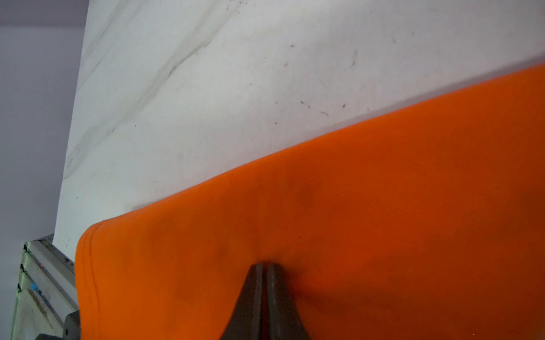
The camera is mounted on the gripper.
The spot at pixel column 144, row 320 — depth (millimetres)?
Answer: 114 millimetres.
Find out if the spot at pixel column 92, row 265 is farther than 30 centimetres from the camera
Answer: No.
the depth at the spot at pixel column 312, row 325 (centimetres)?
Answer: 7.8 centimetres.
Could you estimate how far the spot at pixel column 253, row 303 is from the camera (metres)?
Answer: 0.069 metres.
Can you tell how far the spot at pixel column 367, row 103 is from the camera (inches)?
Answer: 3.3 inches.
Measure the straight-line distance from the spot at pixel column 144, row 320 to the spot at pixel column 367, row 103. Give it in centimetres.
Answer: 16.6 centimetres.
